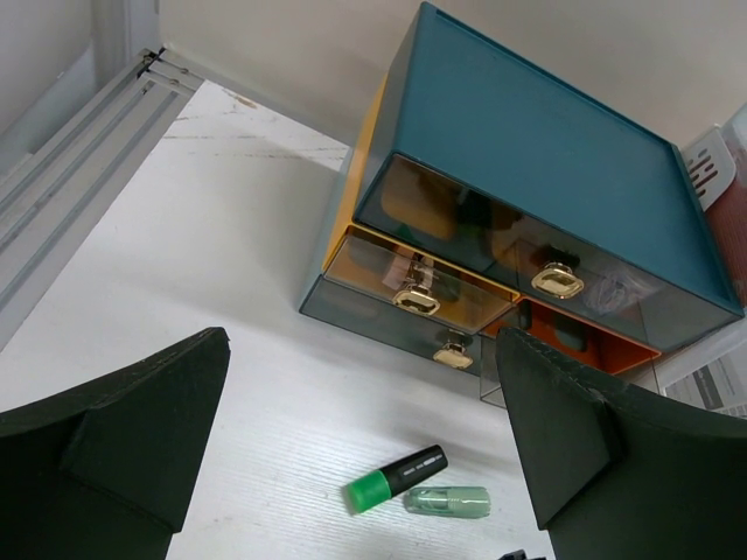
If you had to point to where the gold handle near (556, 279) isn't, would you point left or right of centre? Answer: Left
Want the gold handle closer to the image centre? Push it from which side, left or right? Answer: Right
